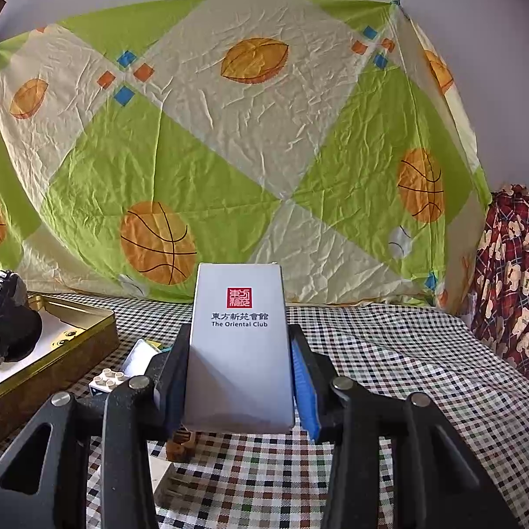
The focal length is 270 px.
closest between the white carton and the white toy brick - the white carton
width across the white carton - 40 millimeters
